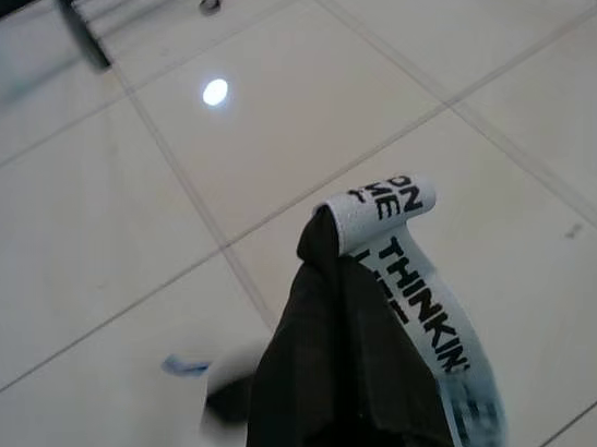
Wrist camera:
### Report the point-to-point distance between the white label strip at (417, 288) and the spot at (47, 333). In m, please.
About 0.937 m.

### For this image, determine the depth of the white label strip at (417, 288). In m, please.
About 0.120 m.

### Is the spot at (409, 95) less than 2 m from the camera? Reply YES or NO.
YES.

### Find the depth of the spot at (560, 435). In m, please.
About 0.613 m.

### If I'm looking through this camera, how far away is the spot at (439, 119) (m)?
About 0.903 m.

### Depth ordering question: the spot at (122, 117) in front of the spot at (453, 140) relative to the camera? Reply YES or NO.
NO.

